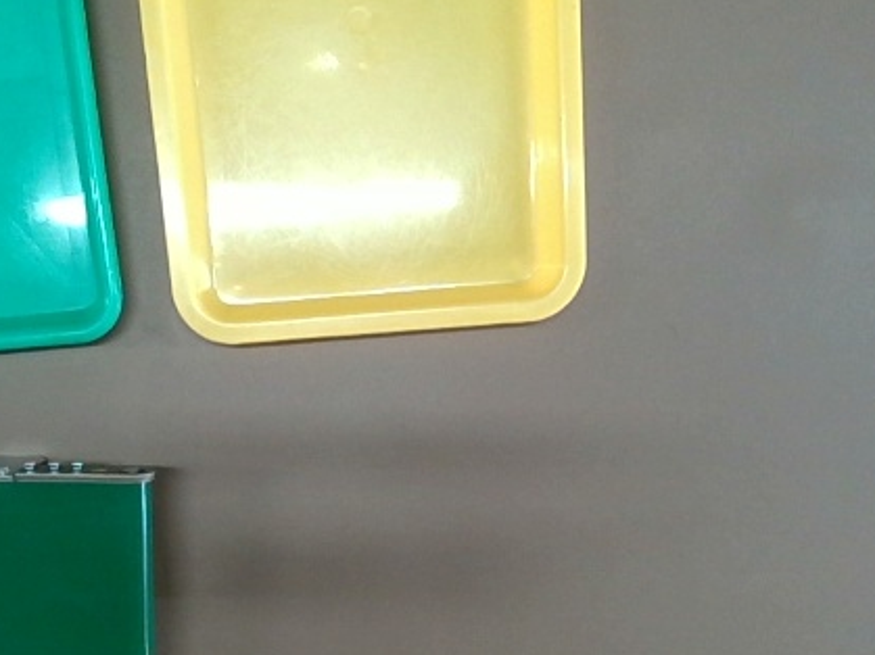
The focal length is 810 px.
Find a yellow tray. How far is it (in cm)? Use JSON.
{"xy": [360, 134], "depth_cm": 51.9}
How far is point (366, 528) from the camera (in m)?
0.570
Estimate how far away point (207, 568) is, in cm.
57.1
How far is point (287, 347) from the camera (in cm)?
54.4
